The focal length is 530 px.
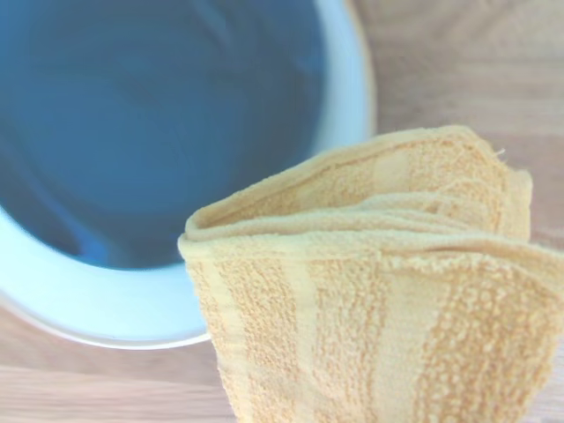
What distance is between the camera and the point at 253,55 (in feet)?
0.961

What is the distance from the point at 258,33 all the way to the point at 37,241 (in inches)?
6.73

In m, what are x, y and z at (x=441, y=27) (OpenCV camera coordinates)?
(0.086, -0.106, 0.303)

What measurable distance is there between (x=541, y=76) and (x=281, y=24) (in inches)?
5.84

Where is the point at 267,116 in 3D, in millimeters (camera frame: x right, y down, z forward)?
(-12, -54, 293)

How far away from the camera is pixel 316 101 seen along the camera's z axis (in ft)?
0.963

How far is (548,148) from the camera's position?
29.6cm

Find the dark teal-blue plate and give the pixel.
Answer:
(133, 122)

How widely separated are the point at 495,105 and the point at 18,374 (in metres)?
0.313

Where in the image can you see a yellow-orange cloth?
(380, 290)

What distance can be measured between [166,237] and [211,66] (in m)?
0.099

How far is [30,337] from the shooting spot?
1.012ft

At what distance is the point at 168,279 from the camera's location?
30.2 centimetres

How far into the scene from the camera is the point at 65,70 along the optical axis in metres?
0.290

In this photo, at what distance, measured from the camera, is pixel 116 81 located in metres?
0.292

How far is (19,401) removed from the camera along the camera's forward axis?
0.307m
